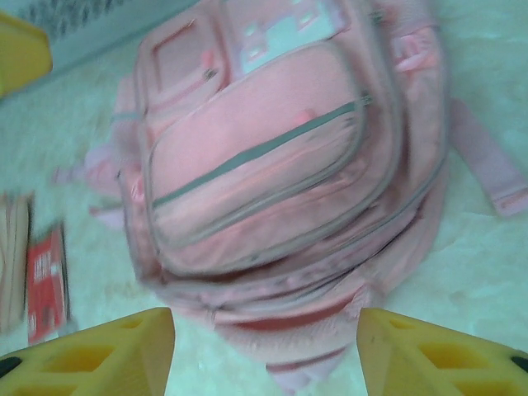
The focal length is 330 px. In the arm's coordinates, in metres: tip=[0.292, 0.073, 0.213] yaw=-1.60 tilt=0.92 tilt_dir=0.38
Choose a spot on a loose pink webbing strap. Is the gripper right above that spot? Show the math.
Loose pink webbing strap: at (495, 176)
Going straight down, the gripper lands at: (381, 323)
Gap right in the image: about 0.103 m
Gap up in the image: about 0.110 m
Image right, in the arm's axes = (cos(yaw), sin(yaw)) = (cos(-1.60), sin(-1.60)) = (-0.029, -1.000)
Image up, in the arm's axes = (-sin(yaw), cos(yaw)) = (1.000, -0.029)
Move = gap right * image right + gap up * image up = 0.103 * (-0.029, -1.000) + 0.110 * (1.000, -0.029) = (0.107, -0.106) m
New position = tip + move = (0.292, 0.073) + (0.107, -0.106) = (0.399, -0.033) m
Distance to move = sqrt(0.107^2 + (-0.106)^2) = 0.151 m
Lined up (within 0.02 m)? 0.151 >= 0.02, so no
